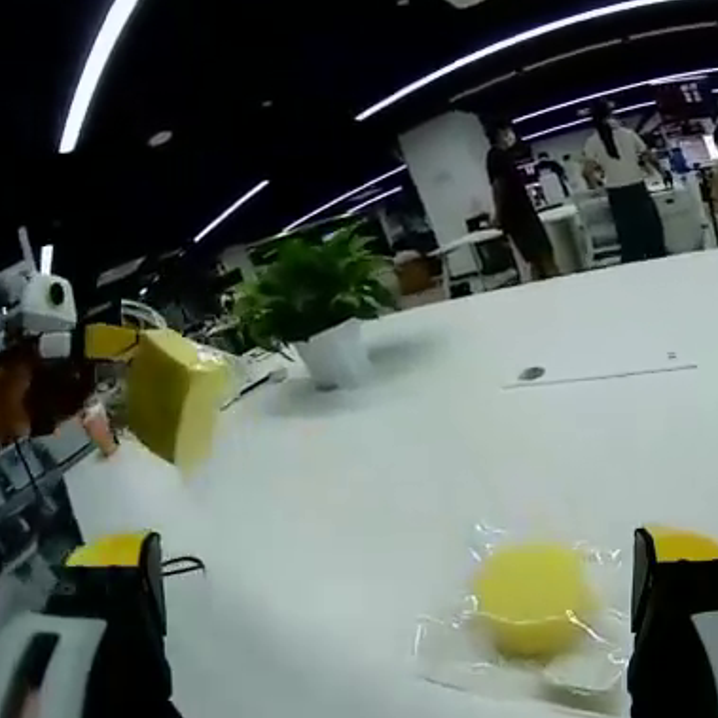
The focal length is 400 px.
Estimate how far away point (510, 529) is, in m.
0.313
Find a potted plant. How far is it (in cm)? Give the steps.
Pixel: (319, 292)
Edges: (293, 344), (364, 241)
Span in the image = √((364 - 293)² + (344 - 241)²) = 125 px
Physical span ≈ 26.9 cm
Distance from the camera = focal length × physical span / span in the image = 400 × 26.9 / 125 = 86.1 cm
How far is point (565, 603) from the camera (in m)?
0.189
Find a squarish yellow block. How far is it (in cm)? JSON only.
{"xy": [177, 396], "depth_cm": 24.8}
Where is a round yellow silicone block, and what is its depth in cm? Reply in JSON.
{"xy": [531, 599], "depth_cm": 20.1}
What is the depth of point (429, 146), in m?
4.809
